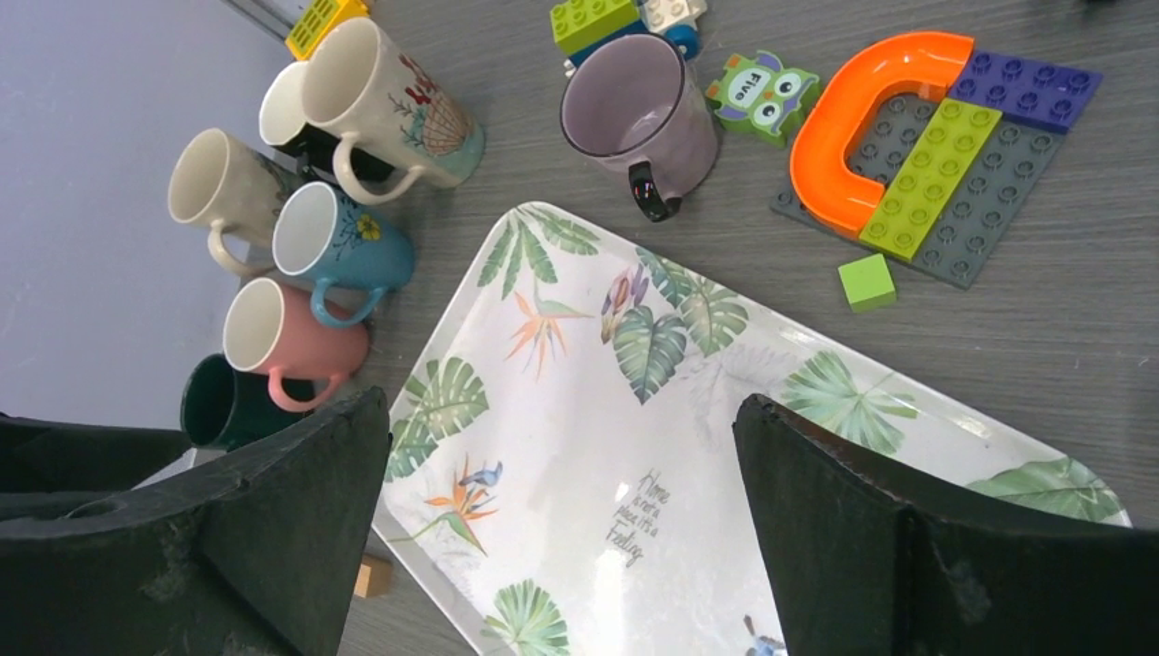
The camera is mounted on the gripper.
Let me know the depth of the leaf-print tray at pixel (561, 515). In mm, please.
Around 422 millimeters.
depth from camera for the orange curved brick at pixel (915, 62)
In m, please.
Around 0.354 meters.
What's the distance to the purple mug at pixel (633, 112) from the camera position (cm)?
Around 45.1 centimeters.
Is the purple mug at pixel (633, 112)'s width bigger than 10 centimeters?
No.
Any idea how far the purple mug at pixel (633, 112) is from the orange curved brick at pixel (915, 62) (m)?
Around 0.188 meters.
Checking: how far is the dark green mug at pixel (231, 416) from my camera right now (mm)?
Around 513 millimeters.
